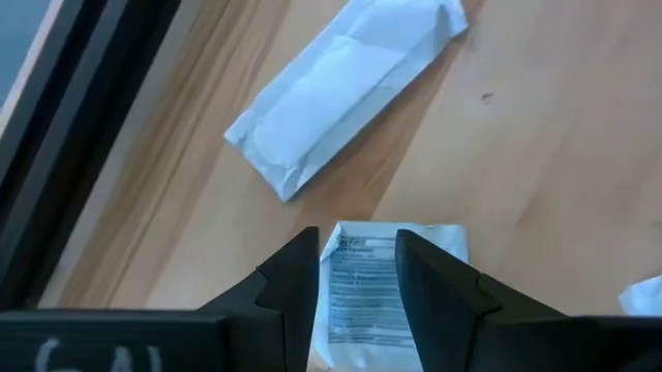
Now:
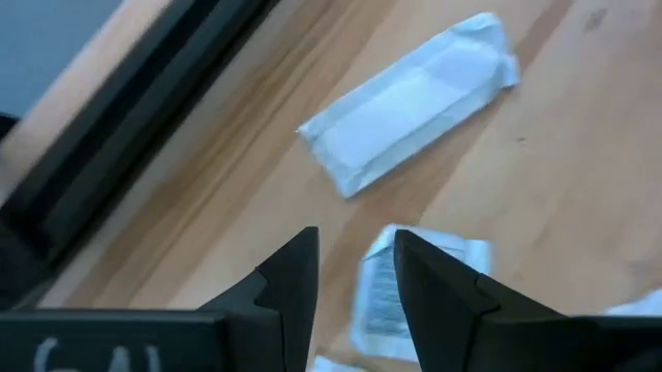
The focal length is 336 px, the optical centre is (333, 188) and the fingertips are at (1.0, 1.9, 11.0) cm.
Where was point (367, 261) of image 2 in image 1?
[322, 265]
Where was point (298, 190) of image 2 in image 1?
[236, 199]
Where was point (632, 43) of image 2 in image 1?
out of view
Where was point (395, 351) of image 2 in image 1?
[365, 359]
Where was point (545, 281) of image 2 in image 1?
[539, 264]
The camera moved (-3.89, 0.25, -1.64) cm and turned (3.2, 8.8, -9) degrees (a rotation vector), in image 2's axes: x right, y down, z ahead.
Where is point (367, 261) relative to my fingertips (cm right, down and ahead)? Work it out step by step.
Match in image 1: (322, 265)
Lens distortion: small
With the camera's turn undone = (322, 265) rotated by (-3.2, -8.8, 9) degrees = (255, 280)
Shift in x = 255 - 367 = -112 px
Pixels from centre = 255 - 333 = -78 px
Depth = (focal length * move right - pixels from centre * move ahead) / shift = (336 * (-3.89) - (-78) * (-1.64)) / (-112) = (-1307.04 - 127.92) / (-112) = -1434.96 / (-112) = 12.8 cm
Right of the camera = (x - centre x) * depth / focal length = (367 - 333) * 12.8 / 336 = 1.3 cm
Down from the camera = (y - centre y) * depth / focal length = (261 - 188) * 12.8 / 336 = 2.8 cm
From the fingertips = (right, down, depth) - fingertips = (1.3, 2.8, 12.8) - (1.0, 1.9, 11.0) = (0.3, 0.9, 1.8) cm
Between the fingers? no
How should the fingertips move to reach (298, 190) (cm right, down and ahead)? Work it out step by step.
Match in image 1: (236, 199)
Lens distortion: small
With the camera's turn undone = (236, 199) rotated by (-3.2, -8.8, 9) degrees = (175, 199)
Shift in x = 175 - 298 = -123 px
Pixels from centre = 175 - 333 = -158 px
Depth = (focal length * move right - pixels from centre * move ahead) / shift = (336 * (-3.89) - (-158) * (-1.64)) / (-123) = (-1307.04 - 259.12) / (-123) = -1566.16 / (-123) = 12.7 cm
Right of the camera = (x - centre x) * depth / focal length = (298 - 333) * 12.7 / 336 = -1.3 cm
Down from the camera = (y - centre y) * depth / focal length = (190 - 188) * 12.7 / 336 = 0.1 cm
From the fingertips = (right, down, depth) - fingertips = (-1.3, 0.1, 12.7) - (1.0, 1.9, 11.0) = (-2.3, -1.8, 1.7) cm
Between the fingers? no
